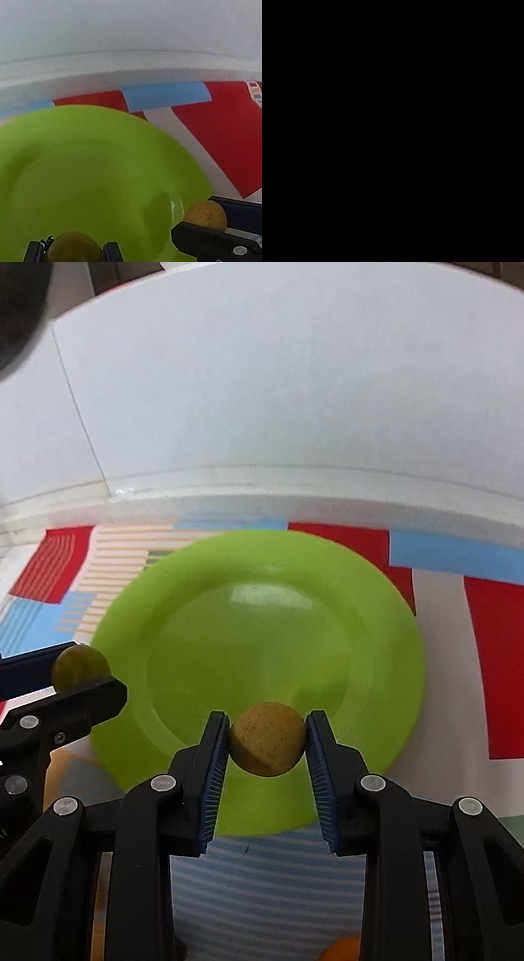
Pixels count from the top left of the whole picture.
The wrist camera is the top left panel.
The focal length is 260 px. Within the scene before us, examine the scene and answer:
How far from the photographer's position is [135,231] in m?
0.195

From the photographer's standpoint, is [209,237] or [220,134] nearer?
[209,237]

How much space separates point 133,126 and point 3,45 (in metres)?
0.155

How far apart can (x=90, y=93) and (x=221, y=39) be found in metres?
0.246

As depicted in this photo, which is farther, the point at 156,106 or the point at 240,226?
the point at 156,106

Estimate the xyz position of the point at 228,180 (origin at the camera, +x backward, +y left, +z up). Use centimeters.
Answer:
(-27.8, -11.4, -5.1)

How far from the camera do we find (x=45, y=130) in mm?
236

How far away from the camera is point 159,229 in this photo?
20.1 cm

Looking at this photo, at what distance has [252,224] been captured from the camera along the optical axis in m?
0.140

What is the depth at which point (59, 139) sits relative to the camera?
0.782 ft

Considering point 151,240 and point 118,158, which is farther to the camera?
point 118,158

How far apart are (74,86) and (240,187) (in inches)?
8.69

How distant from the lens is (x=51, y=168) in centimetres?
21.7

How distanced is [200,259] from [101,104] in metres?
0.214

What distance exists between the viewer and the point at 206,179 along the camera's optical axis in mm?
238

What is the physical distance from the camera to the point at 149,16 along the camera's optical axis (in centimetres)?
29.5

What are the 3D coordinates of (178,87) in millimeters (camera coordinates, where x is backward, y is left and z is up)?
(-373, -72, 65)

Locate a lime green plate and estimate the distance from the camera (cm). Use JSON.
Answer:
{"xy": [76, 168], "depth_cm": 22.4}
